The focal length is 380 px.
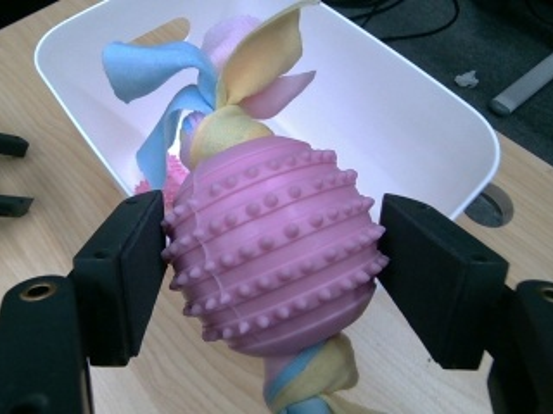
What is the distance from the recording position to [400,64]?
245mm

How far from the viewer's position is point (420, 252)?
0.085 meters

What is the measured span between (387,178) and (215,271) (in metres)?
0.248

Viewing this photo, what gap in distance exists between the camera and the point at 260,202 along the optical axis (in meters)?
0.081

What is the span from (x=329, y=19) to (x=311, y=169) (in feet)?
0.713

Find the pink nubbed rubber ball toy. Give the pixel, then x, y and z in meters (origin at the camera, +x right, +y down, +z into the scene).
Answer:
(273, 259), at (-0.001, 0.011, 0.079)

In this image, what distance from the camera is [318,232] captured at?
0.082 meters

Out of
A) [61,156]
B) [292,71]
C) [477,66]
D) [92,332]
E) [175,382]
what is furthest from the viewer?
[477,66]

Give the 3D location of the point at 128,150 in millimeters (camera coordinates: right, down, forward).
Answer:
(-142, -54, 350)

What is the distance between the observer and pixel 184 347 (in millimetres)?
290

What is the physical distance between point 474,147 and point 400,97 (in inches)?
2.26

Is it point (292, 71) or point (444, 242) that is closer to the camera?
point (444, 242)

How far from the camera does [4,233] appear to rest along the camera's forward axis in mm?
322

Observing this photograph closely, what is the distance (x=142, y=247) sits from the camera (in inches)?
3.12

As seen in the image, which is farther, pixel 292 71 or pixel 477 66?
pixel 477 66

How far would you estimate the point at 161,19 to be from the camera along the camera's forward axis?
29.3 centimetres

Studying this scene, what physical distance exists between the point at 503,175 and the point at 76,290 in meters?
0.416

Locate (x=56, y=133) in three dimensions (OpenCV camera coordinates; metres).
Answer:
(-0.233, -0.078, 0.376)
